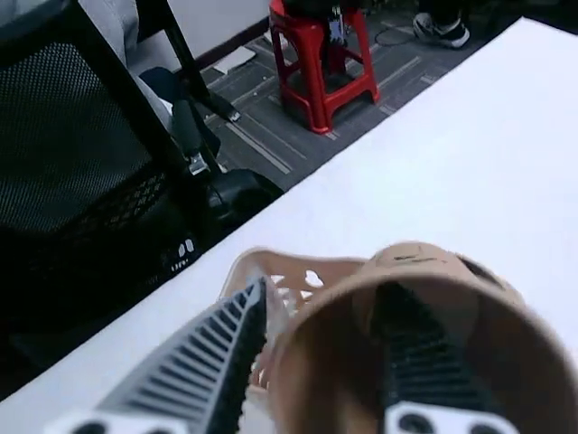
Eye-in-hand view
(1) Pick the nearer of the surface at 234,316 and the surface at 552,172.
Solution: surface at 234,316
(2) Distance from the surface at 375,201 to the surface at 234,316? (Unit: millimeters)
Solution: 289
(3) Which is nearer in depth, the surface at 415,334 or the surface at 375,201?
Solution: surface at 415,334
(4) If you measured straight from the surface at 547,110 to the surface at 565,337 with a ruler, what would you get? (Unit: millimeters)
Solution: 220
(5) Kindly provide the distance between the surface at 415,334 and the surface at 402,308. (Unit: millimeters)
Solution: 11
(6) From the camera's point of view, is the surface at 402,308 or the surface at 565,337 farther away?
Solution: surface at 565,337
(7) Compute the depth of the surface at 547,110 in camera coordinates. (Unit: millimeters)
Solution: 397
